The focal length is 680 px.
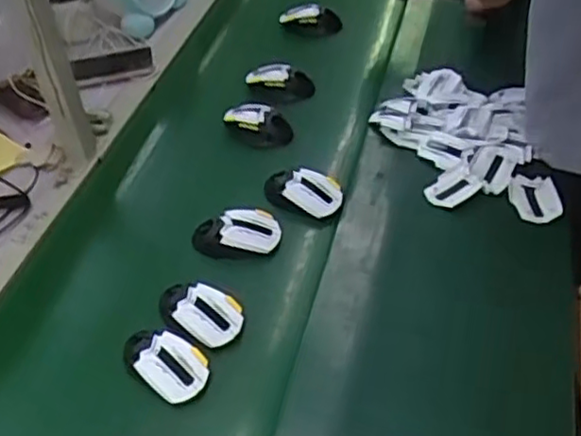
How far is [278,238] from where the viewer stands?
2.988 feet

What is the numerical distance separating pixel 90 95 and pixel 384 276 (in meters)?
0.648

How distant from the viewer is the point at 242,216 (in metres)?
0.917

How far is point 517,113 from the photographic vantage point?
1081mm

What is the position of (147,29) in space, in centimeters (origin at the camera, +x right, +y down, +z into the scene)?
(-27.7, -36.5, 131.2)

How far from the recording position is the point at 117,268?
0.902 metres

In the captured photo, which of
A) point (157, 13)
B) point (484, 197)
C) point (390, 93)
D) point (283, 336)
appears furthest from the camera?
point (157, 13)

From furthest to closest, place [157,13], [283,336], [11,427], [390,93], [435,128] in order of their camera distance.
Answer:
[157,13] → [390,93] → [435,128] → [283,336] → [11,427]

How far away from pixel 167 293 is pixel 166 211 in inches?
11.90

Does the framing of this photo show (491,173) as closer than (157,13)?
Yes

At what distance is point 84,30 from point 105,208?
1.375ft

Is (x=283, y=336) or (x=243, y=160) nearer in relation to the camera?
(x=283, y=336)

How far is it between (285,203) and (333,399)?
27.7cm

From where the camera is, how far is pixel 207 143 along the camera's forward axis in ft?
3.631

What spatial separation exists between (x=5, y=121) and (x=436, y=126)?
0.720 metres

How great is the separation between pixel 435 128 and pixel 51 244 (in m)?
0.602

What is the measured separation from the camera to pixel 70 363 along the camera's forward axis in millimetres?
792

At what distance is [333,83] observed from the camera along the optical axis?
1.133m

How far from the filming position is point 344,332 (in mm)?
834

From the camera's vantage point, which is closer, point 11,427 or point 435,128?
point 11,427

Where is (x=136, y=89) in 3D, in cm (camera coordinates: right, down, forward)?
(-27.5, -22.9, 120.5)

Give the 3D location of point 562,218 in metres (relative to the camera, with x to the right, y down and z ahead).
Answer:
(0.355, 0.000, 0.907)

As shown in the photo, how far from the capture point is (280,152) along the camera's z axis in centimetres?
109.1
